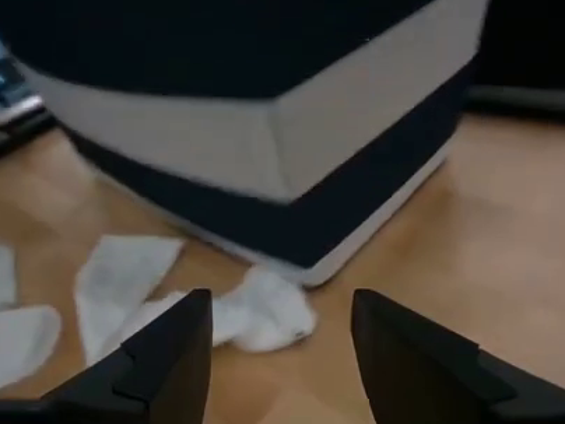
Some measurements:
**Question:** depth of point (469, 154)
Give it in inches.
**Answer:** 17.2 inches.

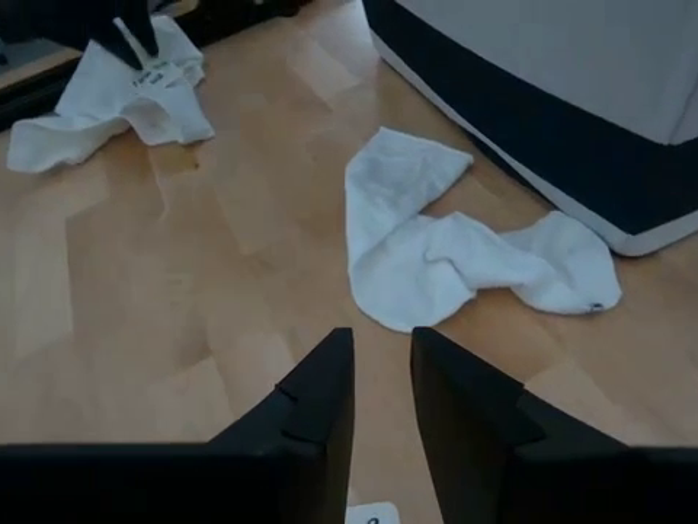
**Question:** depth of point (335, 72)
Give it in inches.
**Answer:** 20.1 inches.

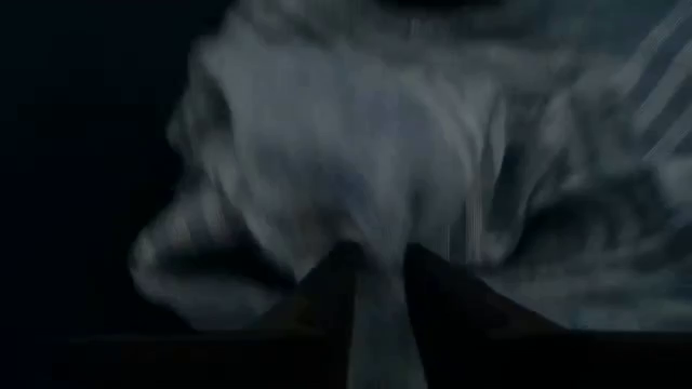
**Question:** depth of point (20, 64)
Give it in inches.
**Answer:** 6.5 inches.

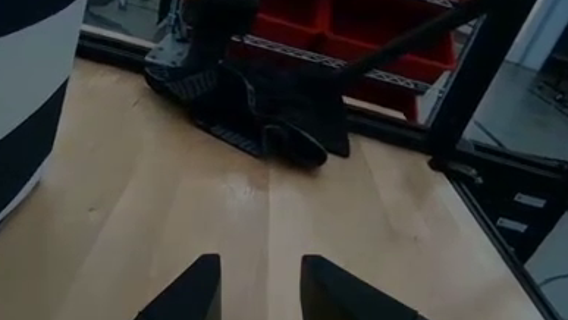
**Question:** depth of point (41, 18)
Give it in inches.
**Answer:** 8.7 inches.

